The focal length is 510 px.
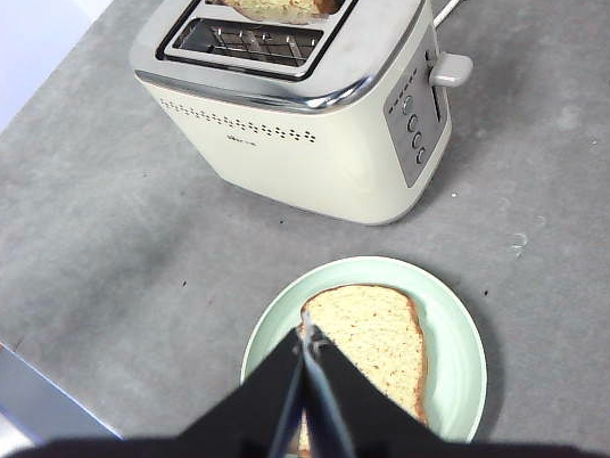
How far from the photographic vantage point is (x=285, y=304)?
1.564 ft

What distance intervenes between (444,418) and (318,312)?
13.4cm

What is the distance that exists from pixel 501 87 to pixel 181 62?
0.320m

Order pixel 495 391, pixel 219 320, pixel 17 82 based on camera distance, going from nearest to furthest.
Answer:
pixel 495 391
pixel 219 320
pixel 17 82

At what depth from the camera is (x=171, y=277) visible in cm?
56.0

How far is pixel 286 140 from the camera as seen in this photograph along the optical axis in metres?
0.408

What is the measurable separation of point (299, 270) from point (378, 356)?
13.1 centimetres

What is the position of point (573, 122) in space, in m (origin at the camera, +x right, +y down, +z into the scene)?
(0.249, -0.099, 0.482)

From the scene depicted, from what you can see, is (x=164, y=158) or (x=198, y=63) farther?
(x=164, y=158)

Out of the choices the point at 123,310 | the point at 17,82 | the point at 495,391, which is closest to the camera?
the point at 495,391

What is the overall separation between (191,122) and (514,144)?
305mm

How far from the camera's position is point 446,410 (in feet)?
1.280

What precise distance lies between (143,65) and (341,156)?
0.636 feet

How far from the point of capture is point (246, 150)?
463mm

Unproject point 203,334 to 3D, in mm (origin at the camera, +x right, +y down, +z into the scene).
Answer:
(-101, 105, 508)

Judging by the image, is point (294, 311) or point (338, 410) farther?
point (294, 311)

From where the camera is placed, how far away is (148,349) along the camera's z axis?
523 mm

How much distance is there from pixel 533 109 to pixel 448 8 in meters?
0.185

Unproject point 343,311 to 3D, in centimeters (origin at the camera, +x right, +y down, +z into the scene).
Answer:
(3.3, 7.2, 44.2)

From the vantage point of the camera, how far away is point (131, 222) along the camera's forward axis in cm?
62.6

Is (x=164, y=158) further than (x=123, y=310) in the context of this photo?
Yes

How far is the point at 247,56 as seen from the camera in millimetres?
455

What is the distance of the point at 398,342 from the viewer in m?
0.411
